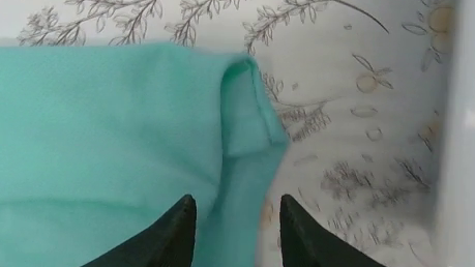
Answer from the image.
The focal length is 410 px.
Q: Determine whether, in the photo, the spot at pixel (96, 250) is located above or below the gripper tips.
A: below
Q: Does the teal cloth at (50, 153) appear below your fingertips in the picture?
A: no
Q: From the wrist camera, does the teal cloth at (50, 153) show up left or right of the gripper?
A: left
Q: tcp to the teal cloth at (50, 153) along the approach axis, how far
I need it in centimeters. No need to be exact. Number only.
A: 3
